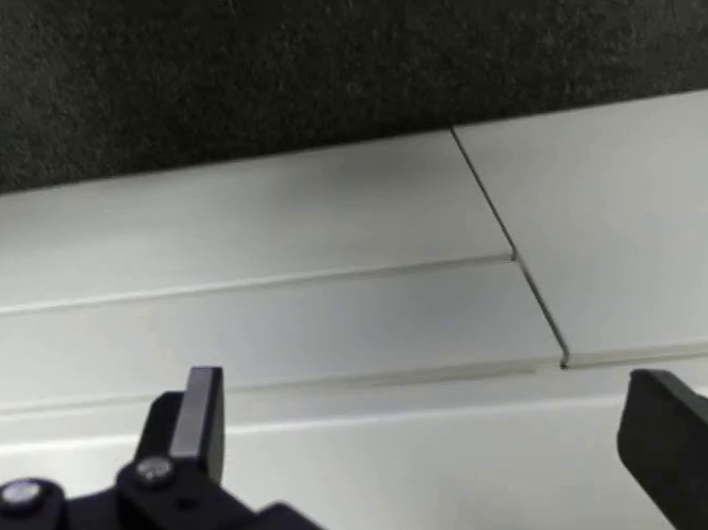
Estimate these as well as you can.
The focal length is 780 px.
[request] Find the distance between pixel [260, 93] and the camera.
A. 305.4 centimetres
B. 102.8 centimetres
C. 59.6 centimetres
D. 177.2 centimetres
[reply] B.
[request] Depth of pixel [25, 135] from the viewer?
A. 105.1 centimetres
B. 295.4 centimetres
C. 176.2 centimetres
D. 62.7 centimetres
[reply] A.
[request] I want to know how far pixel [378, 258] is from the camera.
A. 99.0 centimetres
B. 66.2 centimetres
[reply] B.
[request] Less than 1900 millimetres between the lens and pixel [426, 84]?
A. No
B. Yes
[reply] B.
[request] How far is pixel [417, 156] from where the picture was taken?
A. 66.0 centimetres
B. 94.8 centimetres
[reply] B.
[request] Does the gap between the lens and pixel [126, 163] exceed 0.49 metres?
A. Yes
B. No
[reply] A.
